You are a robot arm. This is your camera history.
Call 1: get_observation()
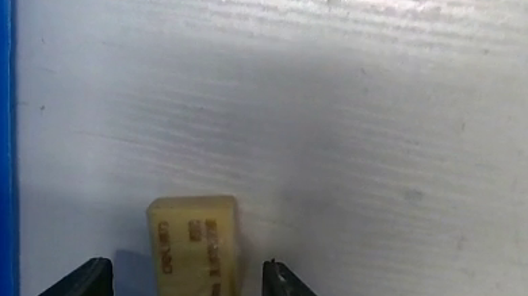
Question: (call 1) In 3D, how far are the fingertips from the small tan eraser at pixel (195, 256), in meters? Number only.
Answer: 0.010

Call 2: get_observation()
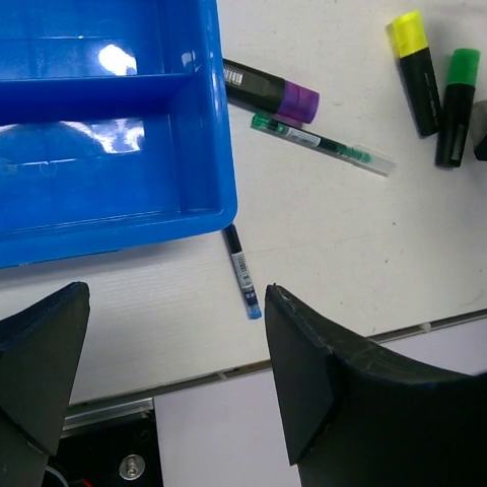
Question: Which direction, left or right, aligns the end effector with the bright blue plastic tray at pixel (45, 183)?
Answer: left

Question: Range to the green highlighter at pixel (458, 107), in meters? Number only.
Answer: 0.356

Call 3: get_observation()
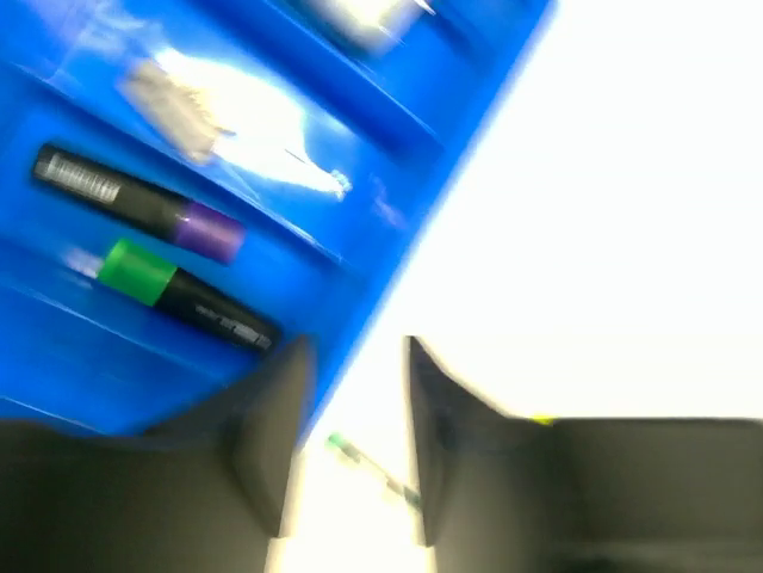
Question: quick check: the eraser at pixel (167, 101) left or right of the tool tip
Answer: left

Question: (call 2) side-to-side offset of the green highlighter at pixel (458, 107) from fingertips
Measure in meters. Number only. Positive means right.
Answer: 0.247

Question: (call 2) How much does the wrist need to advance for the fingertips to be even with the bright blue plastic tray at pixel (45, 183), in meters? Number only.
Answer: 0.122

